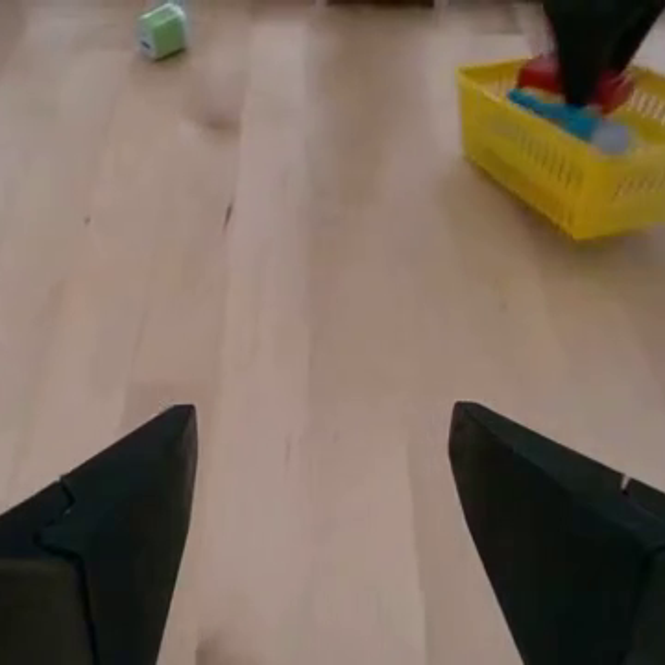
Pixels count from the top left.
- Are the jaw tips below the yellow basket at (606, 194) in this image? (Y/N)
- Y
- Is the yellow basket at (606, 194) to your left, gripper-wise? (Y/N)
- N
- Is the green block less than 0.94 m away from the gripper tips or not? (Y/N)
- Y
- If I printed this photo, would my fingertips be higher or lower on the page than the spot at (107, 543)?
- higher
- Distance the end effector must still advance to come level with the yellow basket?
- around 0.231 m
